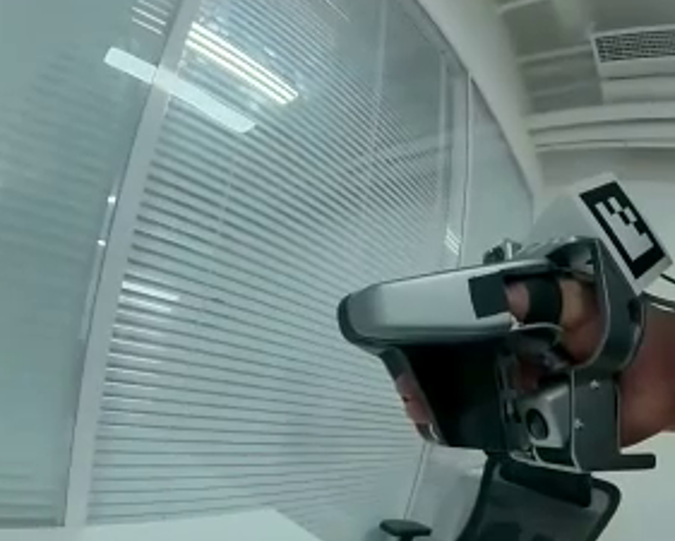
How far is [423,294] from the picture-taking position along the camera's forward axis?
174mm

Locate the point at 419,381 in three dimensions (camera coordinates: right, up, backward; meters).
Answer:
(0.047, -0.059, -0.200)

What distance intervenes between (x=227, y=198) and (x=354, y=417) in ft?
1.890

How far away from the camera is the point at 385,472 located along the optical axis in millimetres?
956

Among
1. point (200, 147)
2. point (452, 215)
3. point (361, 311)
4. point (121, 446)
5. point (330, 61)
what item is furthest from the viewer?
point (452, 215)

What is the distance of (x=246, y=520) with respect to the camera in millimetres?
521

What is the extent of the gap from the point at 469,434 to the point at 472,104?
5.304 ft

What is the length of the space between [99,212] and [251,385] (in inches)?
14.93

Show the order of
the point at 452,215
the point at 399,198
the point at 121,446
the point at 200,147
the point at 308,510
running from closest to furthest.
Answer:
the point at 121,446
the point at 200,147
the point at 308,510
the point at 399,198
the point at 452,215

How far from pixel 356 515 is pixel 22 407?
0.871m

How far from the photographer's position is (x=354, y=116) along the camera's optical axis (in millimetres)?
914

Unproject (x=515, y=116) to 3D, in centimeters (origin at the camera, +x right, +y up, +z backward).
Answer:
(102.9, 90.7, -215.7)

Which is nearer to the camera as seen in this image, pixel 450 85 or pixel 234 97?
pixel 234 97

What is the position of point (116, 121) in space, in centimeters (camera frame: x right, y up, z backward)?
(-29.7, 23.5, -47.1)

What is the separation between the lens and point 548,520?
102.6 centimetres

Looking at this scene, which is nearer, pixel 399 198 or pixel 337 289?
pixel 337 289

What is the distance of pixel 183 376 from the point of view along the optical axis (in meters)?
0.507

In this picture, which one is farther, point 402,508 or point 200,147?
point 402,508

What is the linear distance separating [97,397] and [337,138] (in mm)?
724

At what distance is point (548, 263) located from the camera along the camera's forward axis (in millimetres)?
179

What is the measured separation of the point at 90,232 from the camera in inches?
16.77

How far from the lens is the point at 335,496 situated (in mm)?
780

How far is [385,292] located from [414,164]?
1021 millimetres
